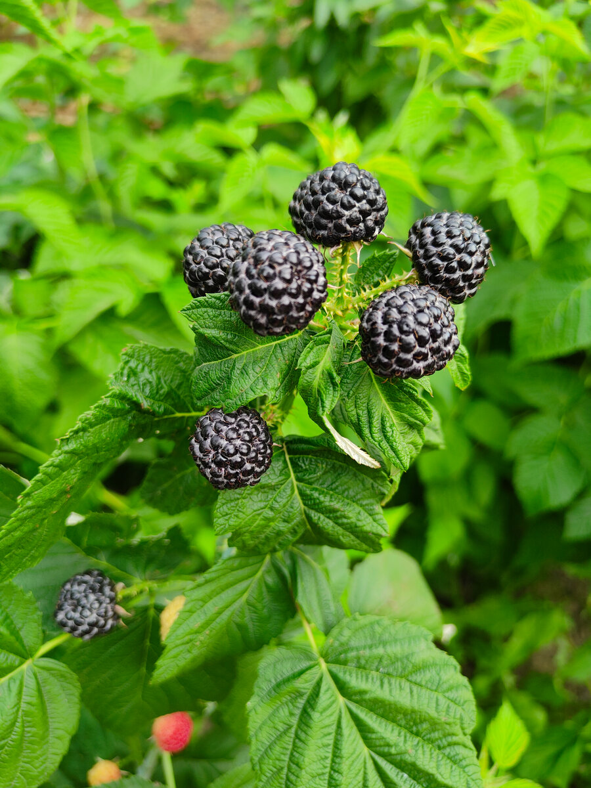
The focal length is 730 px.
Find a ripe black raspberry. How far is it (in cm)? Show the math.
Position in the image: (277, 282)
Edges: (266, 335), (287, 230)
Size in pixels = √((287 − 266)² + (335 − 230)²) = 107 px
Actual size ≈ 1.4 cm
Depth = focal length × actual size / size in pixels = 730 × 1.4 / 107 = 9.6 cm
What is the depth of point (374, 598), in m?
0.159
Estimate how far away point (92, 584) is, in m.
0.130
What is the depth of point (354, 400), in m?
0.107
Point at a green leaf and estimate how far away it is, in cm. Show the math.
Position in the image: (306, 500)
Edges: (216, 511), (385, 492)
Size in pixels = √((385 − 216)² + (511 − 492)²) = 170 px
Actual size ≈ 2.8 cm
Depth = focal length × actual size / size in pixels = 730 × 2.8 / 170 = 12.0 cm
